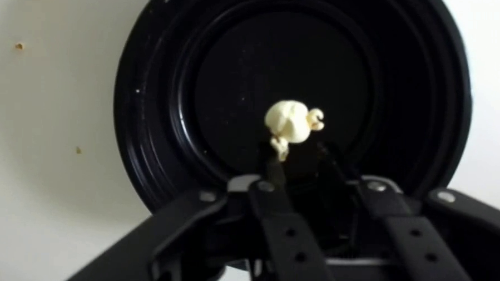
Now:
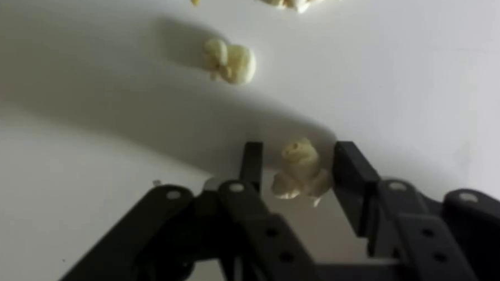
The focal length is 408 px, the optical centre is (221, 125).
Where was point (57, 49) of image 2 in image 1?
out of view
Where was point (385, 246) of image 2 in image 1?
on the gripper
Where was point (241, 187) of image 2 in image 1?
on the gripper
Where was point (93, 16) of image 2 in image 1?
out of view
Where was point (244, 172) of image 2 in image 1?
on the gripper
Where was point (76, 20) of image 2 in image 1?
out of view
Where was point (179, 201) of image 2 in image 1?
on the gripper
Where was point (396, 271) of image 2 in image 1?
on the gripper
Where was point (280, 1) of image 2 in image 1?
out of view
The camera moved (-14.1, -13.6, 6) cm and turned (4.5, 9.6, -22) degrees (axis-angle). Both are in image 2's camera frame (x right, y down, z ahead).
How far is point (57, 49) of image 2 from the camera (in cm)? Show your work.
Match in image 1: out of view, so can't triangulate
Depth ≈ 15.8 cm
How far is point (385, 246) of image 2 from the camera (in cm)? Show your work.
Match in image 1: it moves with the camera, so can't triangulate
Depth ≈ 12.4 cm
